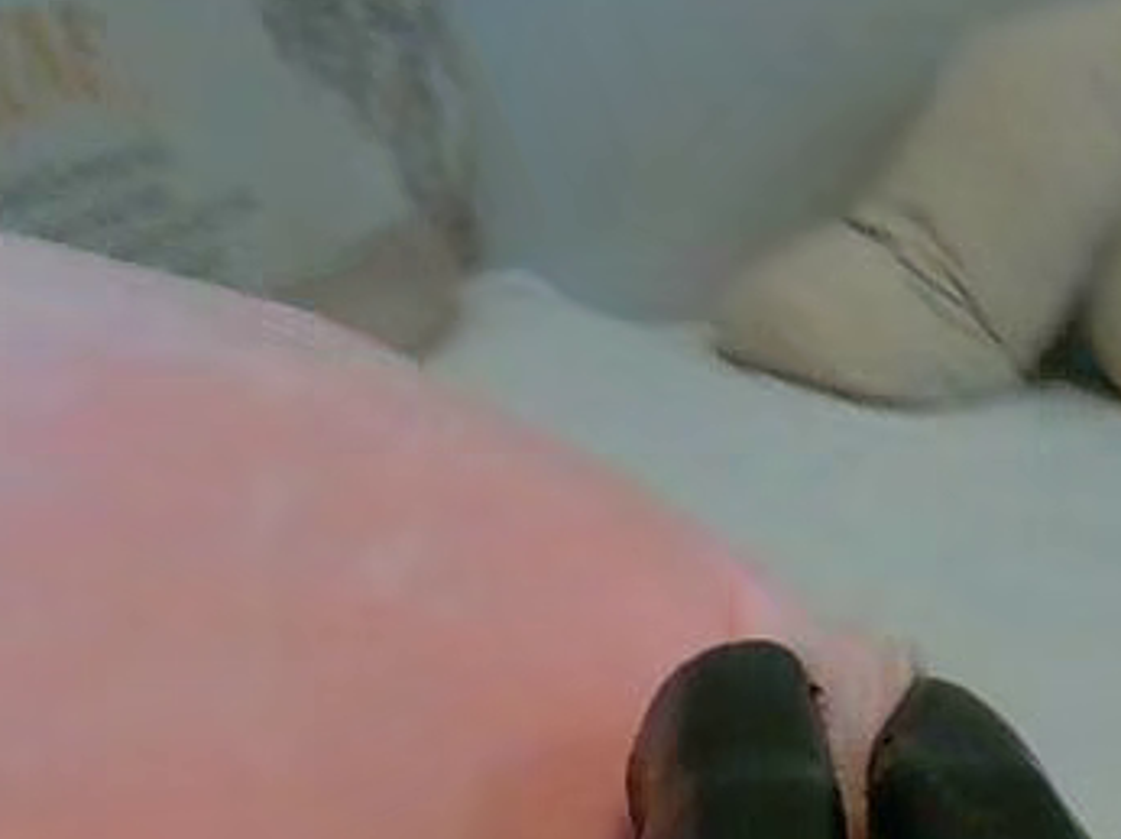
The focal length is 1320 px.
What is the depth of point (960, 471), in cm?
83.1
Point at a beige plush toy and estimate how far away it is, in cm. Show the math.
Location: (1086, 153)
Opposite edges: (1034, 368), (1063, 6)
Span in the image = √((1063 − 1034)² + (368 − 6)²) = 363 px
Physical span ≈ 25.7 cm
Depth = focal length × physical span ÷ span in the image = 1320 × 25.7 ÷ 363 = 93.5 cm
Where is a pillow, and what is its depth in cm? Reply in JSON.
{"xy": [170, 681], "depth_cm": 11.1}
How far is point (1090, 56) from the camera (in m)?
0.924
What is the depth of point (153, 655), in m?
0.114
